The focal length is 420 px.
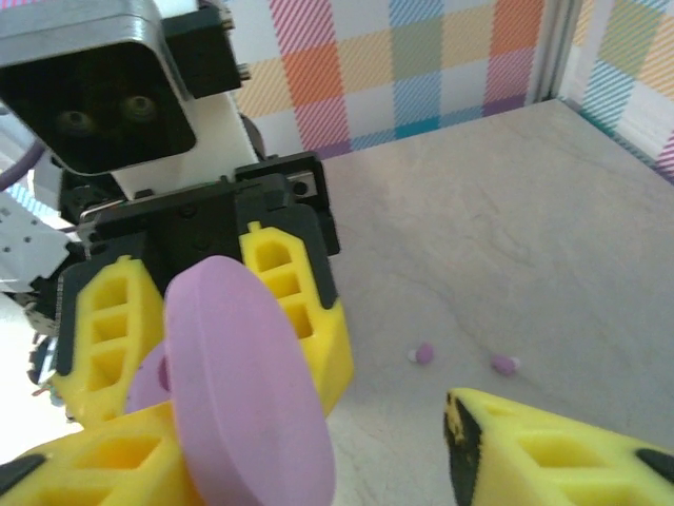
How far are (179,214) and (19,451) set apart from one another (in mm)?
463

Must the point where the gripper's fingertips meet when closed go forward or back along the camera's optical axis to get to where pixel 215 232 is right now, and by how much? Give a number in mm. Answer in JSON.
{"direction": "forward", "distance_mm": 64}

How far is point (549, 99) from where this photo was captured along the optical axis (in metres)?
0.76

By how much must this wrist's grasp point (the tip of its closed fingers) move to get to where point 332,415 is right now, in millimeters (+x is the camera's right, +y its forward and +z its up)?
(-1, 320, -126)

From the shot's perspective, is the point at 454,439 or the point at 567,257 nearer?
the point at 454,439

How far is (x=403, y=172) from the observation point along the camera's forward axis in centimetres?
65.2

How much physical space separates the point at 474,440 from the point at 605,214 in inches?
22.44

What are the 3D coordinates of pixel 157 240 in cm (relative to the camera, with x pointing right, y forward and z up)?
(-6.4, 15.1, 0.5)

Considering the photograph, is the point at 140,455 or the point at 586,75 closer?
the point at 140,455

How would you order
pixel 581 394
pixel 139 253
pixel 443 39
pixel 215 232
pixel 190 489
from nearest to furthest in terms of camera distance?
pixel 190 489 → pixel 139 253 → pixel 215 232 → pixel 581 394 → pixel 443 39

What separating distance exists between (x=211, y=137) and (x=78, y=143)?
0.161ft

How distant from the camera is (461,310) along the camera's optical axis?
471 millimetres

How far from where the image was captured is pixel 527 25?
68.5 cm

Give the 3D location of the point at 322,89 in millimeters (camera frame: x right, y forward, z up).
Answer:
(-15, 681, 273)

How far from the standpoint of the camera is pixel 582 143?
633 millimetres

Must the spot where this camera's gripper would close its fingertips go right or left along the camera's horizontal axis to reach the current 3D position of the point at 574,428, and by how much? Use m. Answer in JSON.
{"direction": "right", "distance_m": 0.040}

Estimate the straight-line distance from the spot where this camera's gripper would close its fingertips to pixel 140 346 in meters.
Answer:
0.06

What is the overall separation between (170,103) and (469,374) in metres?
0.39

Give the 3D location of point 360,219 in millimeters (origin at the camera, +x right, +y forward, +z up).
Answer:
(41, 596, 50)

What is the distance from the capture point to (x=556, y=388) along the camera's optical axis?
0.40 m

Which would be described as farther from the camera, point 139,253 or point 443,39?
point 443,39

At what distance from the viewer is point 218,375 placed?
6.7 cm

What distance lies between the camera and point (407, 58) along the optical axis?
26.71 inches

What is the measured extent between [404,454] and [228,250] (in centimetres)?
30.5

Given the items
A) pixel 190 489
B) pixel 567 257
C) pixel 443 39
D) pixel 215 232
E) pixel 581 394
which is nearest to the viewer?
pixel 190 489

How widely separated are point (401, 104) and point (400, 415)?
0.54m

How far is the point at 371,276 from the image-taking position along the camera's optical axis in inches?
20.63
